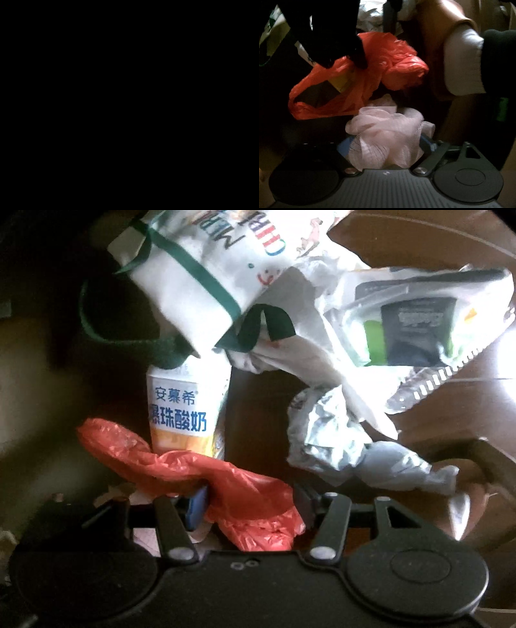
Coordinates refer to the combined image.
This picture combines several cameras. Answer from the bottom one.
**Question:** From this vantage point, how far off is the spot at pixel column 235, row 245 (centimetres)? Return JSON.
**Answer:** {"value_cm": 8.7}

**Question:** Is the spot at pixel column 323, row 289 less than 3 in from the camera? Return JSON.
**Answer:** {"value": false}

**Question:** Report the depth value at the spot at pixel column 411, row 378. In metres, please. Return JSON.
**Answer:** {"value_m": 0.145}

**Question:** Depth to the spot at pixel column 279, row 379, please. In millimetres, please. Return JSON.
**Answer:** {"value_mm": 177}

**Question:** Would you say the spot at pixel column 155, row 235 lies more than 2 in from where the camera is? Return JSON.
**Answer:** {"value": true}

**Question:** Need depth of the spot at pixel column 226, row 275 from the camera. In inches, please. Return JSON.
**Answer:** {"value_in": 3.7}

